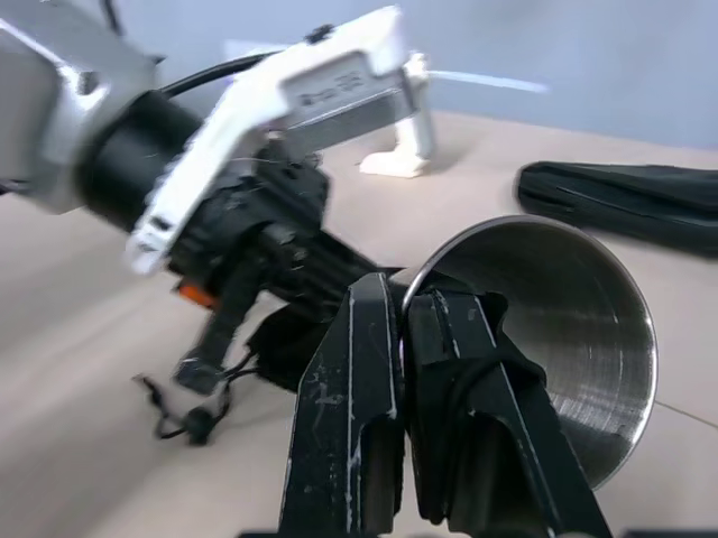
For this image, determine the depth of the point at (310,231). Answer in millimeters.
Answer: 156 mm
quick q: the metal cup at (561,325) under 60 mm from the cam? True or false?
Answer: false
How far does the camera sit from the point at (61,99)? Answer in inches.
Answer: 5.2 in
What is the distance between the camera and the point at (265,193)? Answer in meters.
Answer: 0.147 m
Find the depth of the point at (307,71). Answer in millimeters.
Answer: 124 mm
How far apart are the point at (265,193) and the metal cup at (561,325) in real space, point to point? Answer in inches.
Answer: 3.9 in
